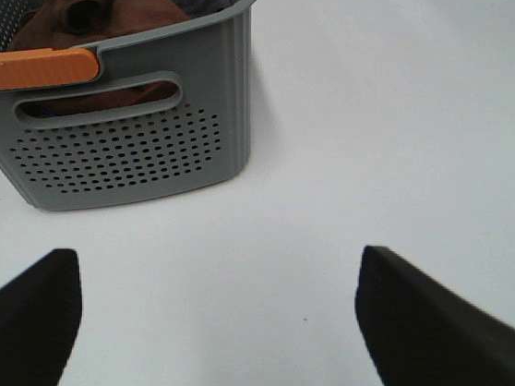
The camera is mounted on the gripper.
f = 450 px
am i left of the maroon towel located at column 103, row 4
Answer yes or no.
Answer:
no
Current distance from fingertips to the orange handle? (in metres) Digits only.
Answer:
0.24
Quick one: in the hand's frame, is the maroon towel up or down from the tool line, and how far? (in metres) Digits only. Use signs: + is up.
Answer:
0.06
In the left-right direction, how far is the grey perforated basket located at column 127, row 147 from the fingers? (in metres) Digits only. Use signs: + is left.
Answer:
0.07
Going 0.1 metres along the direction the fingers point: short of the grey perforated basket still? Answer yes or no.
Answer:
yes
remaining gripper advance to the maroon towel? (in metres) Digits only.
Answer:
0.36
